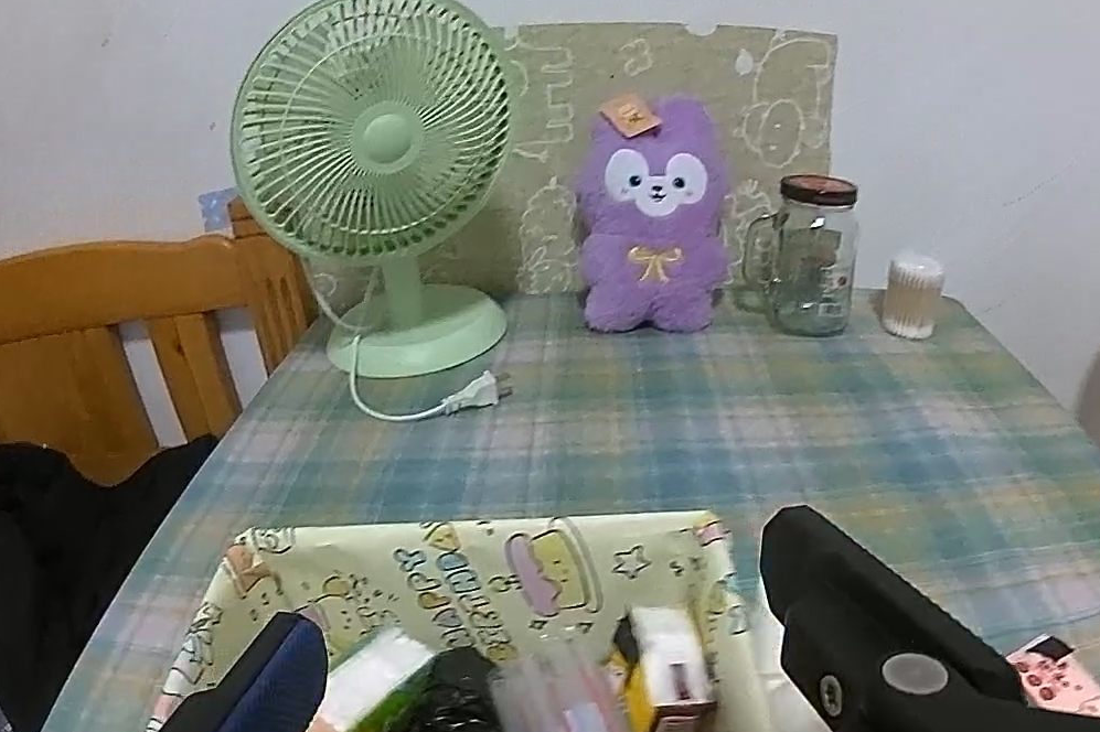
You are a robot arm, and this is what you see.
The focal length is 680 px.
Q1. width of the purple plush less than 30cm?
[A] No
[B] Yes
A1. B

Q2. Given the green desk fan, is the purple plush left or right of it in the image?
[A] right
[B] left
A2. A

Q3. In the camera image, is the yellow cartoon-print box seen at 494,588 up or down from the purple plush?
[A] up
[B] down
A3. B

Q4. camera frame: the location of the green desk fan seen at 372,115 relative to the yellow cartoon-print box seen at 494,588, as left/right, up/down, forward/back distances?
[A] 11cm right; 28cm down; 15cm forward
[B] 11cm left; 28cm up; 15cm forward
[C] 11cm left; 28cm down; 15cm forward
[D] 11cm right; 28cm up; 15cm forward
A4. B

